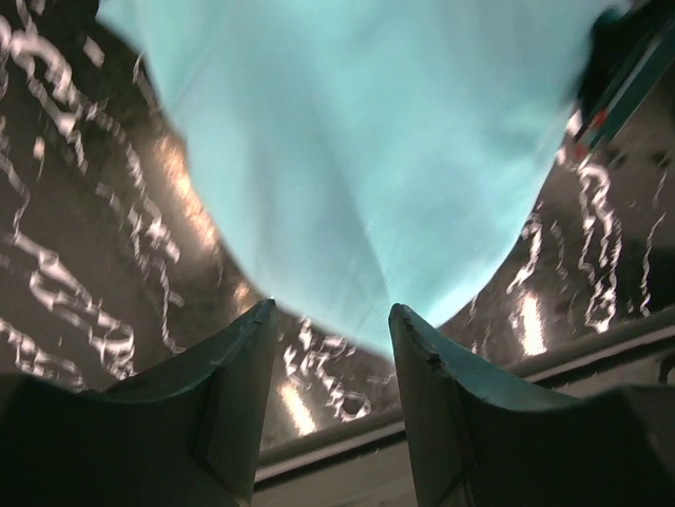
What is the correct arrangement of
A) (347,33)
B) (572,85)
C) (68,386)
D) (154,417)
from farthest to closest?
(68,386)
(572,85)
(347,33)
(154,417)

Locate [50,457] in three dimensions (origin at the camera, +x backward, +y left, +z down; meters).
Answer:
(-0.039, 0.028, 0.019)

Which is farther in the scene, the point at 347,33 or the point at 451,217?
the point at 451,217

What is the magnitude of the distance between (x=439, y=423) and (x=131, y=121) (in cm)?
21.4

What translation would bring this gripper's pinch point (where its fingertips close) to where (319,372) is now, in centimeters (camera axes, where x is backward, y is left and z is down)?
(-15.5, 1.3, 6.6)

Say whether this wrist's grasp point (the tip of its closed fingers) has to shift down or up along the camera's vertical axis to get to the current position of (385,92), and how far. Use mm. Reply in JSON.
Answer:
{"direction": "up", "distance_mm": 97}

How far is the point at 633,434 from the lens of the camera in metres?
0.03

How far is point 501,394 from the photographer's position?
0.07 m

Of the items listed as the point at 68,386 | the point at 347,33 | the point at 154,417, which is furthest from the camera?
the point at 68,386

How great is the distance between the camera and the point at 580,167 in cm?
26.6

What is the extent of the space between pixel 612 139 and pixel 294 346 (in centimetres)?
22.0

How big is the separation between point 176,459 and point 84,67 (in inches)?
8.44

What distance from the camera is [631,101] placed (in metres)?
0.15

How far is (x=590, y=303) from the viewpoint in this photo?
0.32 meters

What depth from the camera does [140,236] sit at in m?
0.24

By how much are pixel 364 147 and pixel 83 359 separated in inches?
9.07

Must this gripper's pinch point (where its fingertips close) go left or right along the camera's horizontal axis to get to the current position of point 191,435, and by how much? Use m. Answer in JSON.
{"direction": "left", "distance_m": 0.022}

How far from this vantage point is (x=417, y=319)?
12.3 centimetres

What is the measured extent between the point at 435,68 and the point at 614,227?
193 mm

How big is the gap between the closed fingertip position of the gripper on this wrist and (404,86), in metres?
0.11

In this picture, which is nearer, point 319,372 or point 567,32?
point 567,32

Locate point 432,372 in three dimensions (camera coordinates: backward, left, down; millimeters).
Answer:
(-88, -20, 25)

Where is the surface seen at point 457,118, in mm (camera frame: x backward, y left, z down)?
(-200, -58, -67)

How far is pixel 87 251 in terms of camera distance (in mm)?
242

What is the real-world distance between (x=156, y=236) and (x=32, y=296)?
0.09 metres

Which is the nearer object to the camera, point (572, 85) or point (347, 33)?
point (347, 33)

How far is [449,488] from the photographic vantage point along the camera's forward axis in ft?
0.25
